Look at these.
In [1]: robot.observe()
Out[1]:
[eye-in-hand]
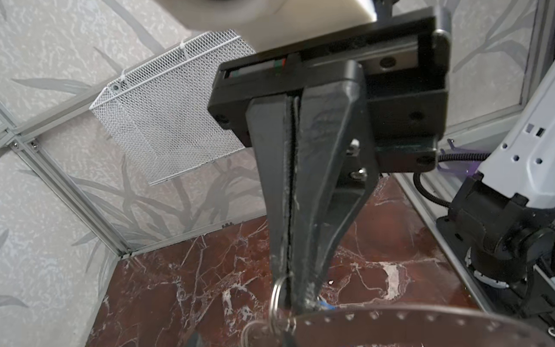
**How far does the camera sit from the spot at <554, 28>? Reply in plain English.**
Looks like 57.5 centimeters.

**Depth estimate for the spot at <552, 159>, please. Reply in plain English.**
It's about 32.5 centimeters away.

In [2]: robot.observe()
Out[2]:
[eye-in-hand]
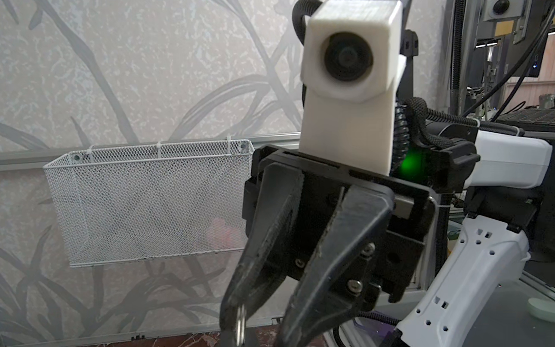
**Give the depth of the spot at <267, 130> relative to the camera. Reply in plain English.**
60.4 centimeters or so.

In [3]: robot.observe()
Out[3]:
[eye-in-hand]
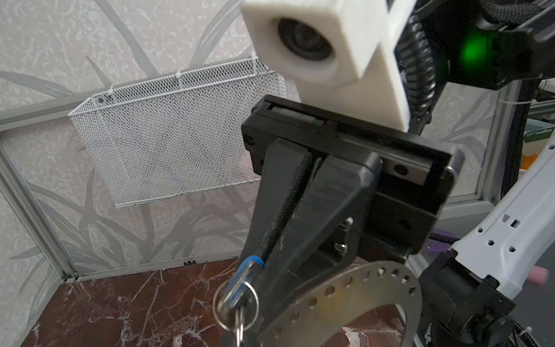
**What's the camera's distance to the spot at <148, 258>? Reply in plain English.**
It's roughly 71.4 centimeters from the lens.

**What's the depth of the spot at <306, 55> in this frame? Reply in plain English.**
9.2 centimeters or so.

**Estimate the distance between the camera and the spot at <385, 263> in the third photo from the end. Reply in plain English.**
50.3 centimeters.

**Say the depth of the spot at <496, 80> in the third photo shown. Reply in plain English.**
The spot at <496, 80> in the third photo shown sits about 19.6 centimeters away.

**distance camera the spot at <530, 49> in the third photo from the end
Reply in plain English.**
61.4 centimeters.

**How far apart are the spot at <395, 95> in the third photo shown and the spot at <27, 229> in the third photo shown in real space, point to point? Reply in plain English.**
My estimate is 80.1 centimeters.

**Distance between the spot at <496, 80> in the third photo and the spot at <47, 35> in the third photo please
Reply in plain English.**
My estimate is 63.2 centimeters.

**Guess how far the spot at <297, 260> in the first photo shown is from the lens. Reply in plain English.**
10.8 centimeters, roughly.

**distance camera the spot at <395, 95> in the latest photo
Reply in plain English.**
Approximately 11.4 centimeters.

